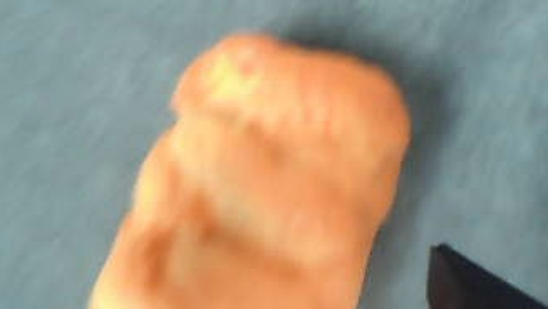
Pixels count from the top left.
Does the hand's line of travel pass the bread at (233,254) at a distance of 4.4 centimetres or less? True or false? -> true
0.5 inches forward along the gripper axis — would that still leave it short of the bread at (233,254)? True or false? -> true
